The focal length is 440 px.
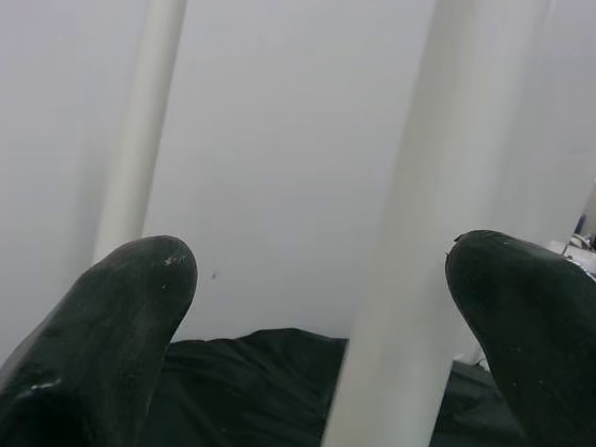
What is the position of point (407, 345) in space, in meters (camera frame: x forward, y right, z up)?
(0.113, 0.028, -0.032)

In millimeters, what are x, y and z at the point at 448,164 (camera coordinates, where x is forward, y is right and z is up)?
(111, 38, 15)

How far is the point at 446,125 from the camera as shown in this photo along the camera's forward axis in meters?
0.108

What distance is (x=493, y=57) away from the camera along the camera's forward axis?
0.103 metres

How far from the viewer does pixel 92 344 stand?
6.0 cm

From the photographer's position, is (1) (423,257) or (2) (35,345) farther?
(1) (423,257)

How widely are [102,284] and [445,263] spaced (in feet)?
0.254

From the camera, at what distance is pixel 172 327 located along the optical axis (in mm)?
86

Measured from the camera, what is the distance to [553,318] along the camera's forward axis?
0.226 ft

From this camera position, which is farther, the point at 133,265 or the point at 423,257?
the point at 423,257

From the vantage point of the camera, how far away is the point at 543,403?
70 millimetres

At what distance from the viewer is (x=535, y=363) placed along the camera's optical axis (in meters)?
0.071

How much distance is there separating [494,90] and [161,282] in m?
0.086

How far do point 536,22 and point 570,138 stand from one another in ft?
2.952

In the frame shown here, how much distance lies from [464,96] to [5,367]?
0.337 ft

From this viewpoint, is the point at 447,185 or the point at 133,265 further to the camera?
the point at 447,185

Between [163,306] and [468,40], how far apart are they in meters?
0.093

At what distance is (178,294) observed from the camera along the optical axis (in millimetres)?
88

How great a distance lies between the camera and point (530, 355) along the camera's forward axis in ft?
0.239

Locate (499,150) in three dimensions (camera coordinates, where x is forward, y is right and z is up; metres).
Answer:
(0.111, 0.051, 0.018)
